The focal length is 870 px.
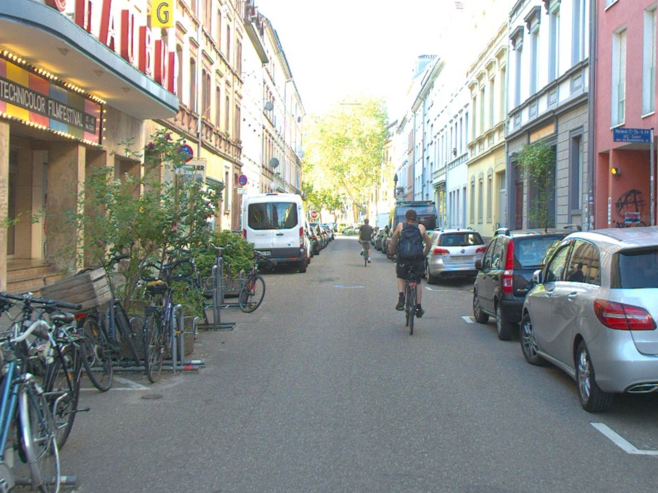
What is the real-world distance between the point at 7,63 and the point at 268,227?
558 inches

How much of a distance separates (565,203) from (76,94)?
13.4 m

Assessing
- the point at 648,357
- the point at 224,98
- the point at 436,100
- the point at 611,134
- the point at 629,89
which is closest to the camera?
the point at 648,357

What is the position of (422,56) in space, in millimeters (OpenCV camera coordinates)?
(8521, -16473, 78829)

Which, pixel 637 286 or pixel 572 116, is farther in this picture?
pixel 572 116

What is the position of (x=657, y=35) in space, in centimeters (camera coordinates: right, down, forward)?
(658, -403, 1714)

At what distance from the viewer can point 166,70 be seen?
21.3 meters

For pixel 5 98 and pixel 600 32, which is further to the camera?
pixel 600 32

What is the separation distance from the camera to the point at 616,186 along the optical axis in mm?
19736

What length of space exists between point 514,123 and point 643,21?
1391cm

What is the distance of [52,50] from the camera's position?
1467 cm

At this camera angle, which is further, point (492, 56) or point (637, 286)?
point (492, 56)

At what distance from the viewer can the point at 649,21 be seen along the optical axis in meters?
17.6

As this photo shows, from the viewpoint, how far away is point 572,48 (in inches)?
927

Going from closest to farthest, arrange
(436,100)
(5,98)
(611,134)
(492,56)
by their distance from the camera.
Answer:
(5,98) < (611,134) < (492,56) < (436,100)

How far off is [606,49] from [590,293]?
14.1 m

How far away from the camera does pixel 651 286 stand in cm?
717

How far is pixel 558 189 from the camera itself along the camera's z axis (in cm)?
2488

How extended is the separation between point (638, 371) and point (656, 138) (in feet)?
38.5

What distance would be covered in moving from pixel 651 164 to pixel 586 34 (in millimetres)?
4178

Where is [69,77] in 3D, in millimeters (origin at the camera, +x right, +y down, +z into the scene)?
(-5110, -3175, 17328)

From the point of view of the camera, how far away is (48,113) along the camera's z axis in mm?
16612

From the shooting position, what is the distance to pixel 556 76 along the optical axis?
2604 cm
